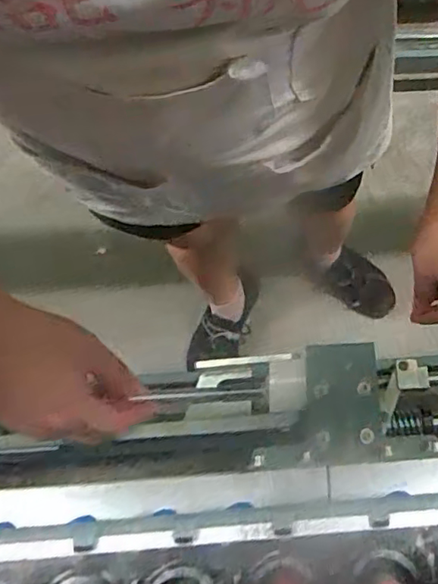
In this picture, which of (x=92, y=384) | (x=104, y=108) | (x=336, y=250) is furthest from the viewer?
(x=336, y=250)

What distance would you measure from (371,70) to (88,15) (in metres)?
0.270

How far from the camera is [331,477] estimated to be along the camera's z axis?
70.3 cm

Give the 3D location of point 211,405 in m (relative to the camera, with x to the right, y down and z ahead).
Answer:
(0.000, 0.170, 0.943)

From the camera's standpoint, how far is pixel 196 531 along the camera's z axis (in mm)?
449

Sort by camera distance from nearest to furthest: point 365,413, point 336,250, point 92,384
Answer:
point 92,384, point 365,413, point 336,250

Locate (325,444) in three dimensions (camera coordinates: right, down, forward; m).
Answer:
(0.153, 0.203, 0.790)

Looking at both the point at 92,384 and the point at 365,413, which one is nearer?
the point at 92,384

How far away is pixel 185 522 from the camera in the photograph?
455mm

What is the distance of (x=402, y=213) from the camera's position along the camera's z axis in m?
1.286

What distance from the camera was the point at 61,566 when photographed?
46.2 cm

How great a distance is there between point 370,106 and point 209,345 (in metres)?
0.793

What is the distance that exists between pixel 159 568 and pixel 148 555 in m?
0.012

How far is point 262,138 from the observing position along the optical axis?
1.310 feet

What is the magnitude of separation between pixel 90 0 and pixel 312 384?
0.654 m

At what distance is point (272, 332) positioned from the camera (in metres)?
1.301

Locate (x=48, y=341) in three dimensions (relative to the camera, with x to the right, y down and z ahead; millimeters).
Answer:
(-101, 27, 398)

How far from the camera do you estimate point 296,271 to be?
52.05 inches

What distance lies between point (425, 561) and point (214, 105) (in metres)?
0.347

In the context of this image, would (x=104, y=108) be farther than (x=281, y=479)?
No

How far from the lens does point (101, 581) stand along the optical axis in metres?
0.452

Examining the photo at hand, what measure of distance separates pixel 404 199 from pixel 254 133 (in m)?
1.000

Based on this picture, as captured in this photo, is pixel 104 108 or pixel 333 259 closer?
pixel 104 108
